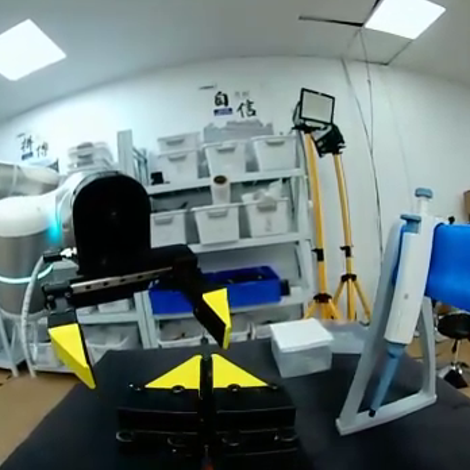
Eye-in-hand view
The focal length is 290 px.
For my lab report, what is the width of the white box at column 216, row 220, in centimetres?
I'd put it at 24.8 cm.

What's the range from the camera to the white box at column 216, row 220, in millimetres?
It's 1727 mm away.

